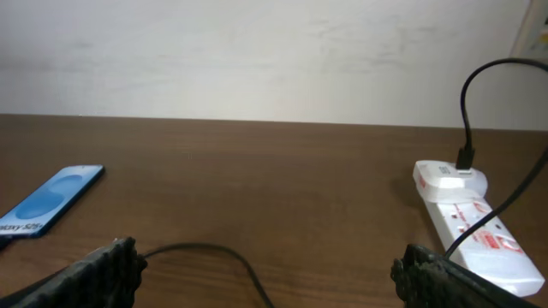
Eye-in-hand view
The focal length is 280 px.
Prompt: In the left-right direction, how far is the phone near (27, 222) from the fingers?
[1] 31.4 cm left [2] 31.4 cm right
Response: [1] 31.4 cm left

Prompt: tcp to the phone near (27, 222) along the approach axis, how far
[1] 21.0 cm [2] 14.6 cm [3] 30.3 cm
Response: [1] 21.0 cm

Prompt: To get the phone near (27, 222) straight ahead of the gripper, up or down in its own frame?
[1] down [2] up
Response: [1] down

